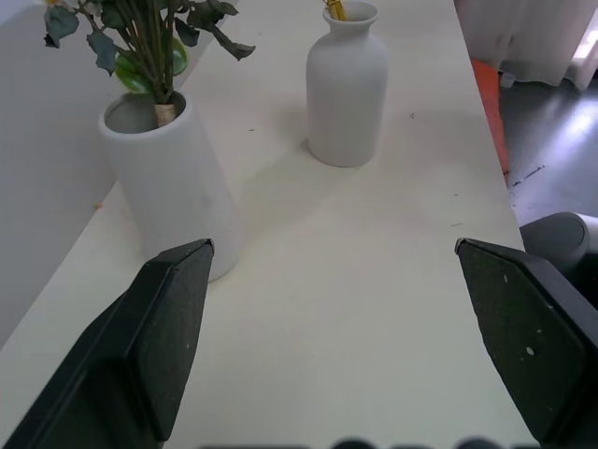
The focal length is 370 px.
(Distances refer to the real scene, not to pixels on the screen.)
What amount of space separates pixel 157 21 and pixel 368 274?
0.739 ft

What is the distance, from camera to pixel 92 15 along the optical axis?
18.4cm

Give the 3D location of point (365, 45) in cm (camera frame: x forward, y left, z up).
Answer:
(30.1, -5.5, 14.9)

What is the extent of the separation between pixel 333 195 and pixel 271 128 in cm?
12.5

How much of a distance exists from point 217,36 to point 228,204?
0.113 m

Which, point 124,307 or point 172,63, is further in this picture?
point 172,63

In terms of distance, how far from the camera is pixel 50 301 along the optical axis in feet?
0.961

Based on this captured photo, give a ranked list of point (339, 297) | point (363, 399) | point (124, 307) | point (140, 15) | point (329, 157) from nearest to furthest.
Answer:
point (124, 307)
point (140, 15)
point (363, 399)
point (339, 297)
point (329, 157)

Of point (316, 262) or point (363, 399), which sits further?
point (316, 262)

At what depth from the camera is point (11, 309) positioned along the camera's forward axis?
28.7 centimetres

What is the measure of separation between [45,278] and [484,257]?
1.114 feet

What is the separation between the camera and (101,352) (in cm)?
5.8

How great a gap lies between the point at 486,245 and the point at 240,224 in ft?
0.792

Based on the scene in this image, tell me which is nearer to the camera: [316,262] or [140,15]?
[140,15]

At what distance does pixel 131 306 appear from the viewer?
66 mm

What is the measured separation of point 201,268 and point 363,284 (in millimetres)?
217

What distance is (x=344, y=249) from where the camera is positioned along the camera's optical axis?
1.035 ft

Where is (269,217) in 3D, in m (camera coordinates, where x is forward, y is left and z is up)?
(0.341, 0.028, 0.008)

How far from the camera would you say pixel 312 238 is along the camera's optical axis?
324 mm

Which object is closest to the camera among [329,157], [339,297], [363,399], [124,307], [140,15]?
[124,307]

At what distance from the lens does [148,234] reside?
0.256 metres

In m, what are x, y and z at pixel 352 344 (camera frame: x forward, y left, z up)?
(0.262, -0.038, -0.084)

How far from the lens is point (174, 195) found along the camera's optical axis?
23.1 centimetres
